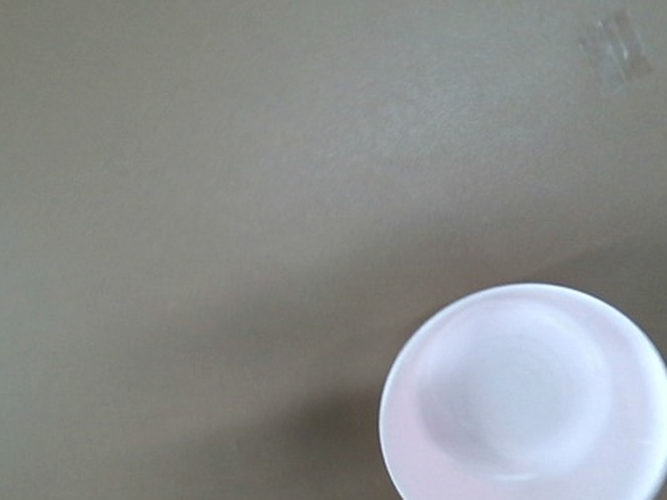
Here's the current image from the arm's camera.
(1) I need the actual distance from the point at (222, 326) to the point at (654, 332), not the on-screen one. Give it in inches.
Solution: Roughly 8.2 in.
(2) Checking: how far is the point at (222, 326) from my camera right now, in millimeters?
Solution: Roughly 308 mm.
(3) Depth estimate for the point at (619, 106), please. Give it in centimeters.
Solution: Roughly 27.7 cm.
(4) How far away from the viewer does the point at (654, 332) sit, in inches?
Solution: Roughly 11.1 in.
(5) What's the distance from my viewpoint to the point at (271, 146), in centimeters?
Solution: Roughly 29.7 cm.
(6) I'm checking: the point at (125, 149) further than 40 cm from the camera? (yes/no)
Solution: No.
